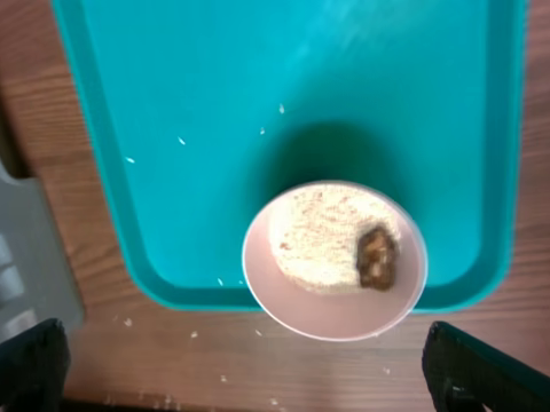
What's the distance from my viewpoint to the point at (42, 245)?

34.5 centimetres

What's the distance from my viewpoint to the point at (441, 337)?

9.1 centimetres

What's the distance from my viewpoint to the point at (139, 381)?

40.9 centimetres

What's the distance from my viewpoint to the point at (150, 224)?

33.3 centimetres

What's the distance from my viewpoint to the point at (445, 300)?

29.5 centimetres

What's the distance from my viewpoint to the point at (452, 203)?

27.8 centimetres

